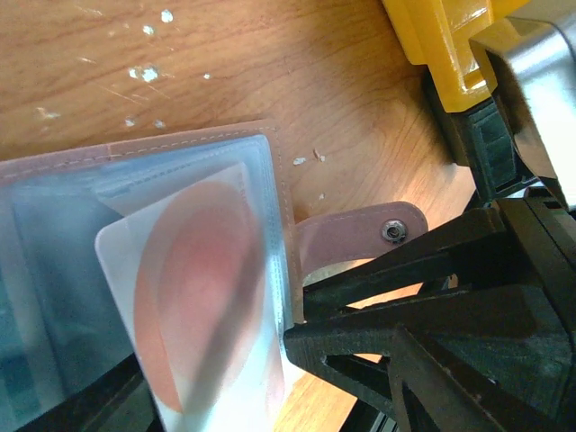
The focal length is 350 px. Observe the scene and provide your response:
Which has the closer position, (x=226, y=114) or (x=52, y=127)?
(x=52, y=127)

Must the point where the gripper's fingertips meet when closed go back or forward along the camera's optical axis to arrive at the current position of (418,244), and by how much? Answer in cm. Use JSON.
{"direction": "forward", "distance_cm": 2.9}

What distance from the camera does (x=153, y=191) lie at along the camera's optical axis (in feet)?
0.27

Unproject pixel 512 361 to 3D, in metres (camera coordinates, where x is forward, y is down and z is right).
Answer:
(0.079, 0.033, 0.052)

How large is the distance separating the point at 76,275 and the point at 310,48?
106 millimetres

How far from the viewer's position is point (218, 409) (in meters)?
0.09

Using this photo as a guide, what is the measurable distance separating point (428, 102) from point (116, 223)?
0.21 metres

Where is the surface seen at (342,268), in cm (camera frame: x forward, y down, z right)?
(16.8, 2.5, 2.7)

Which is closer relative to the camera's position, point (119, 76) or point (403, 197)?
point (119, 76)

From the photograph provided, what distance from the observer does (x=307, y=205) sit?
141mm

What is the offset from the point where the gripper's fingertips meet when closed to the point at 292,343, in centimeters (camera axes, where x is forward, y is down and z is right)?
(2.7, 0.9, 0.1)

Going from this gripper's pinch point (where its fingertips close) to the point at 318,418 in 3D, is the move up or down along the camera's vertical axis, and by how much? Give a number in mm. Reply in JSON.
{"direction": "down", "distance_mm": 65}

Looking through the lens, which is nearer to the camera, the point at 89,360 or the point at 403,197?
the point at 89,360

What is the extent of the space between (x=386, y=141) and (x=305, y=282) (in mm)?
88

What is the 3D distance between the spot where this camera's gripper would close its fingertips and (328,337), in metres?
0.02

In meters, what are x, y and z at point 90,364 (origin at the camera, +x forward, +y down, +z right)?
(0.079, 0.033, -0.044)

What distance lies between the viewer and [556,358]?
0.245ft

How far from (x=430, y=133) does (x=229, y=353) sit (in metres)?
0.20

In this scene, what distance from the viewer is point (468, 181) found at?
0.32m

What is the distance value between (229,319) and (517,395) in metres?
0.07

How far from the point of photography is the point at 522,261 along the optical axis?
102mm

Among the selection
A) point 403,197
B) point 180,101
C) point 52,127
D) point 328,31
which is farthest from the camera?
point 403,197

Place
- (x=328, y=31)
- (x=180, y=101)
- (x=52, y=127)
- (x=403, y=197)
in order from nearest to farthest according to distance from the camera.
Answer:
1. (x=52, y=127)
2. (x=180, y=101)
3. (x=328, y=31)
4. (x=403, y=197)

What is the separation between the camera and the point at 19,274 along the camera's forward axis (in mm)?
68

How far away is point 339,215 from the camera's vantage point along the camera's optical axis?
0.440ft

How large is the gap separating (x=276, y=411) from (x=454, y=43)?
0.508 ft

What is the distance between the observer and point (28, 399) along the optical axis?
2.80 inches
